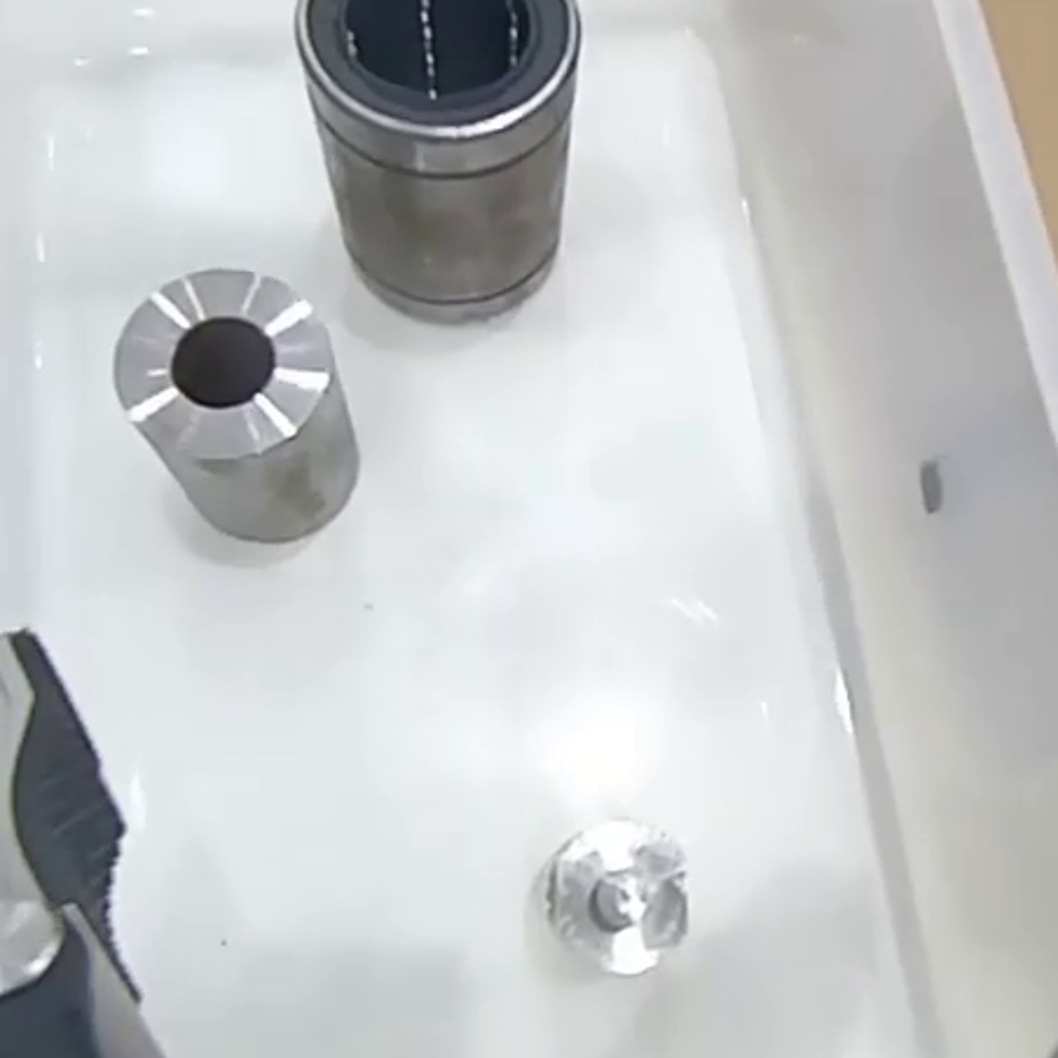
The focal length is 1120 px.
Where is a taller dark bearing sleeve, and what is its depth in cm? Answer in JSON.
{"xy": [443, 122], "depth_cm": 19.5}
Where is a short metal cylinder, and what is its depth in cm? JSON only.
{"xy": [235, 401], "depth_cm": 21.0}
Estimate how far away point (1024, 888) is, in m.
0.192
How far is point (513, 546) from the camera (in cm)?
24.9
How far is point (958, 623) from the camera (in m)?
0.206
